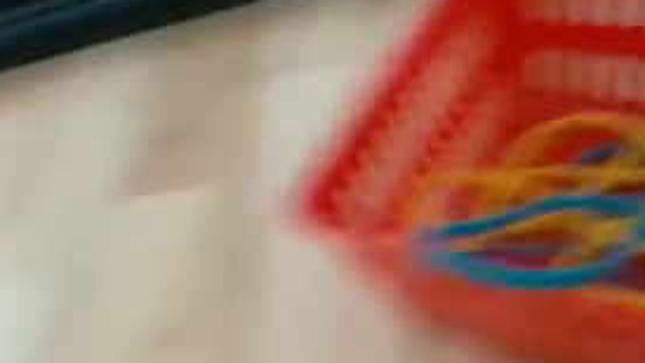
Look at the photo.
[request] From the camera, how far is the point at [151, 321]? Spell it out.
[reply] twenty-five centimetres
[request] From the camera, how far is the point at [170, 272]? Spell it out.
[reply] twenty-six centimetres
[request] From the camera, how far is the point at [217, 147]? Spell it out.
[reply] thirty centimetres
[request] From the camera, how far is the point at [297, 288]? Spell it out.
[reply] twenty-four centimetres
[request] From the camera, how far is the point at [486, 234]? Spell it out.
[reply] twenty-two centimetres
[request] From the camera, how far is the point at [81, 20]? Spell it out.
[reply] thirty-seven centimetres
[request] what depth is the point at [135, 71] at
Spell it out.
[reply] thirty-five centimetres
